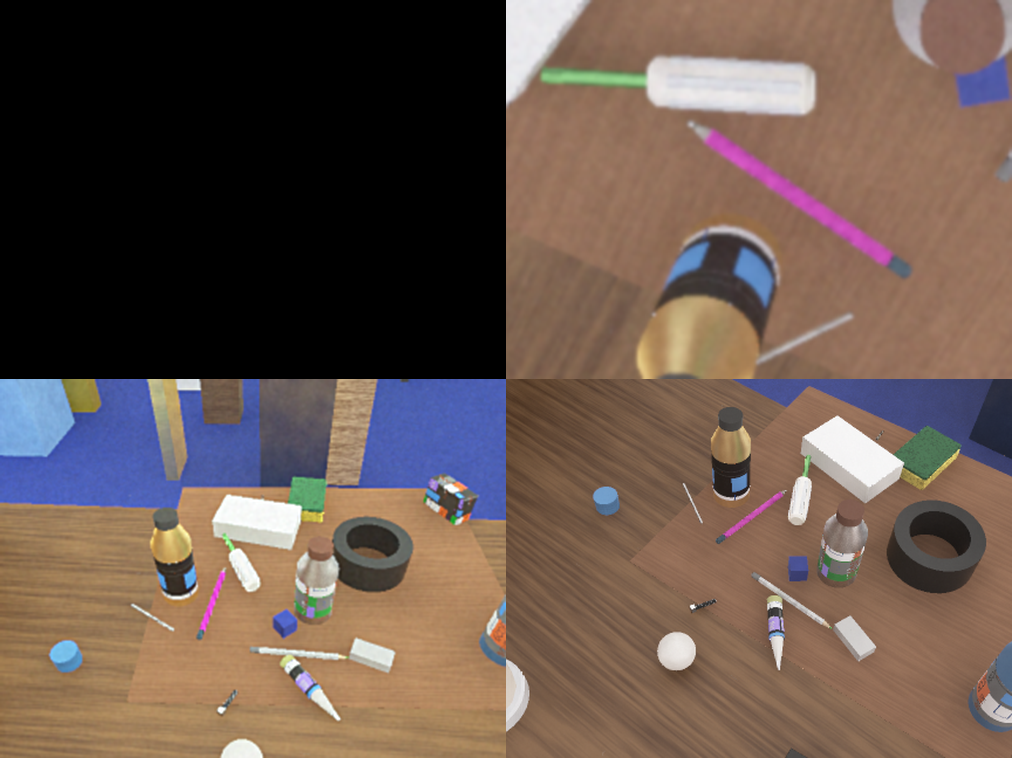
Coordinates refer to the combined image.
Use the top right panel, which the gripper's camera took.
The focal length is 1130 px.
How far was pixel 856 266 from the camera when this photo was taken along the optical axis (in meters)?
0.571

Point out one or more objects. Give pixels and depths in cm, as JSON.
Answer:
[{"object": "block", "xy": [985, 84], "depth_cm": 49.9}, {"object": "screwdriver", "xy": [707, 84], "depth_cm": 51.7}]

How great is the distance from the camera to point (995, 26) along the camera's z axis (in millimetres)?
389

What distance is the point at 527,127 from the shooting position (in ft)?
1.855

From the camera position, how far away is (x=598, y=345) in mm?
613

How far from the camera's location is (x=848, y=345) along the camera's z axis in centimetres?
59.1

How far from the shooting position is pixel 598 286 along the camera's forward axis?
1.961 feet

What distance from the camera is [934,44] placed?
1.295ft

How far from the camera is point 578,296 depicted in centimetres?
60.2
